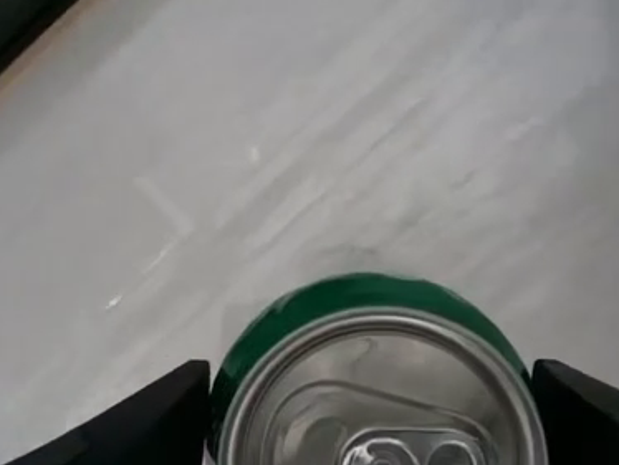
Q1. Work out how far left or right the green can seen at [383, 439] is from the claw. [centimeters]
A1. right 0.5 cm

